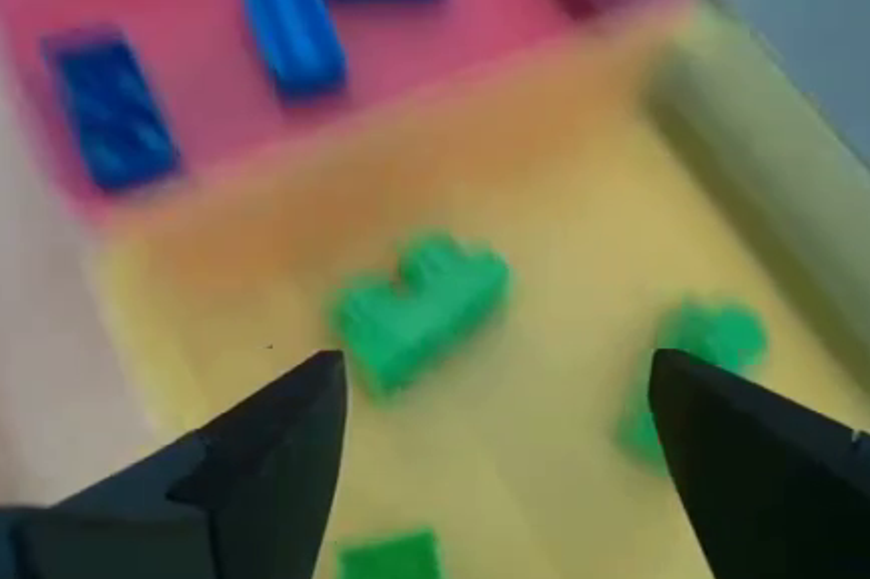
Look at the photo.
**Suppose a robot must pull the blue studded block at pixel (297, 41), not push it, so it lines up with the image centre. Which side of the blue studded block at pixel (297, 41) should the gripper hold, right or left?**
right

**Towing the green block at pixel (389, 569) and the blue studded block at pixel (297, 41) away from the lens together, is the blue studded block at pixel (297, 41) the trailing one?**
no

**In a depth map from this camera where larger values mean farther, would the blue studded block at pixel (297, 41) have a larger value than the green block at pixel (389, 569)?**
yes

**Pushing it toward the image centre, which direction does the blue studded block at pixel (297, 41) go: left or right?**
right

